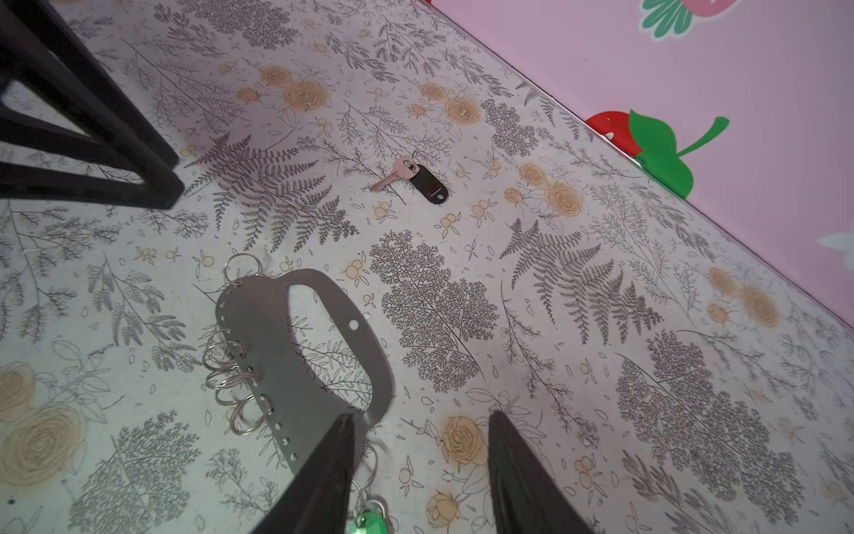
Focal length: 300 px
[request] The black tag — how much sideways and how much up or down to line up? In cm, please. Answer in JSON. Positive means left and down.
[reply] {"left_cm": -0.7, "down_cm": -2.0}
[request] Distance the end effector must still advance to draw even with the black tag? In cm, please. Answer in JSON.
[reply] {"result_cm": 22.9}
